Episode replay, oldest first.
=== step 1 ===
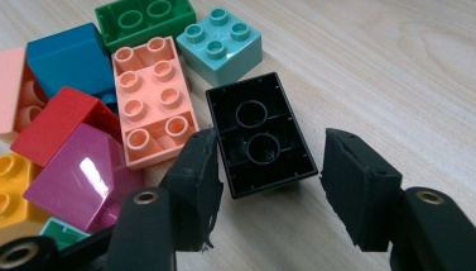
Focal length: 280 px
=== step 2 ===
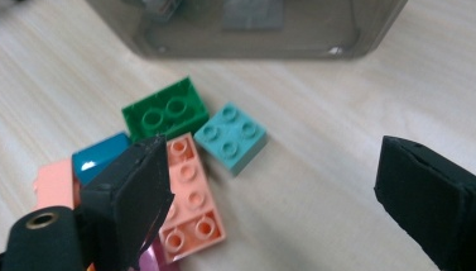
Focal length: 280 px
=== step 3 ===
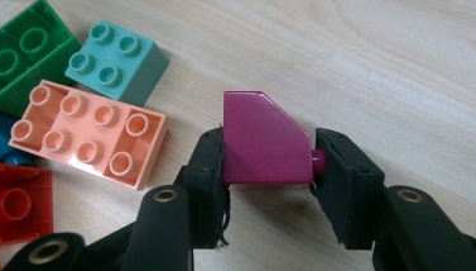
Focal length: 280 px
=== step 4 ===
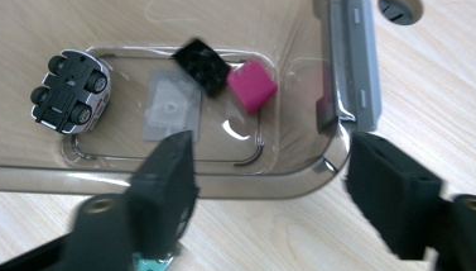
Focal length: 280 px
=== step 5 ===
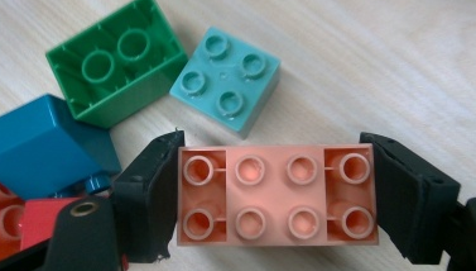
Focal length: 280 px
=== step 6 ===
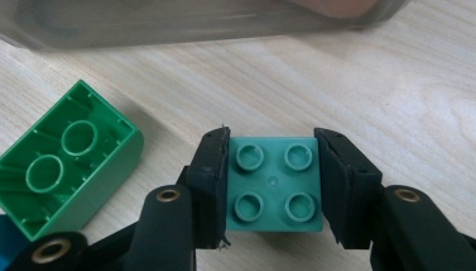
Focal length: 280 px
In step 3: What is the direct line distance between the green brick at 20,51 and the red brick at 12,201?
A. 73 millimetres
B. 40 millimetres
A

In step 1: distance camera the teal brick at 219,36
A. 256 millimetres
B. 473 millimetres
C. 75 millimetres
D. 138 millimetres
D

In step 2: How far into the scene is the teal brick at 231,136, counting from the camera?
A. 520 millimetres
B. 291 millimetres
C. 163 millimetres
C

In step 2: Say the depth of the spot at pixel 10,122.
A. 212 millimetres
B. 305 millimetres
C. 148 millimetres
A

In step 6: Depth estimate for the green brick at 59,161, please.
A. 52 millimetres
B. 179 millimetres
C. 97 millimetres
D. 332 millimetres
C

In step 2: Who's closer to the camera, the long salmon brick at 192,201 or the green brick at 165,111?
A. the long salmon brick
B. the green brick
A

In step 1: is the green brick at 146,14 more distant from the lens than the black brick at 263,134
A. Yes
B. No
A

